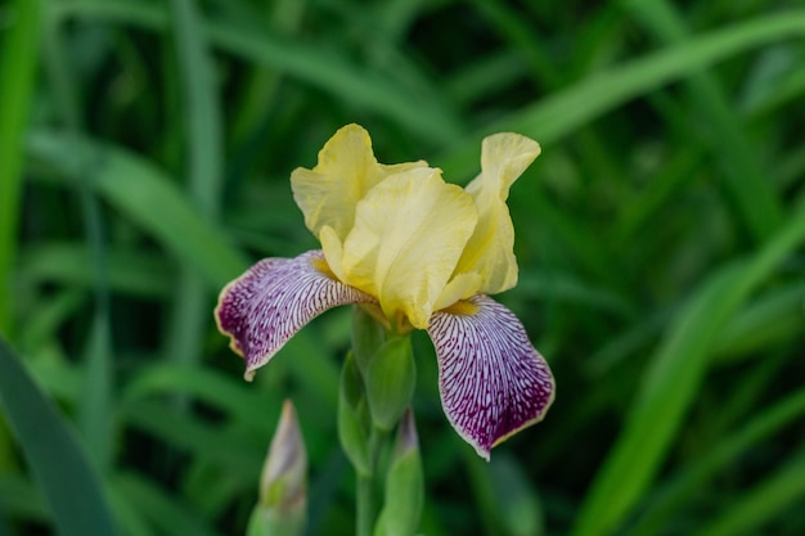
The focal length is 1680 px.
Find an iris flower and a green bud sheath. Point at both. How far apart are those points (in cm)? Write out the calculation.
Iris flower: pixel (408, 276), depth ≈ 48.3 cm
Green bud sheath: pixel (354, 417), depth ≈ 51.2 cm
Difference across the image ≈ 4.6 cm
Depth difference = 51.2 − 48.3 = 2.9 cm
Distance = √(difference across the image² + depth difference²) = √(4.6² + 2.9²) = 5.4 cm
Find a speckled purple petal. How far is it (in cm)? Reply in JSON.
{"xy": [489, 373], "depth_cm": 46.4}
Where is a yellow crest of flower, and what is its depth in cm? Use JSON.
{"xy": [412, 223], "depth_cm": 48.4}
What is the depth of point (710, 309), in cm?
76.7
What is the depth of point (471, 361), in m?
0.464
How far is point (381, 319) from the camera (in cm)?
50.0
